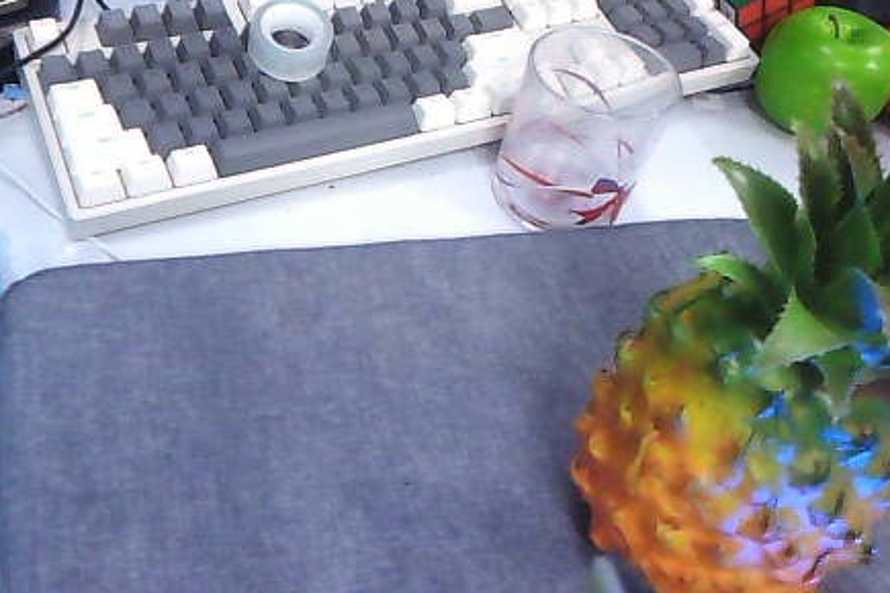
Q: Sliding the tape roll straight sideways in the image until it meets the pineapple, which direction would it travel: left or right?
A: Right.
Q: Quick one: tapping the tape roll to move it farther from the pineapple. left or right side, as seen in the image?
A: Right.
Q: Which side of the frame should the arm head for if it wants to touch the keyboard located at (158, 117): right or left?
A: Left.
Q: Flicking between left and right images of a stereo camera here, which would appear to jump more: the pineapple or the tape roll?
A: The pineapple.
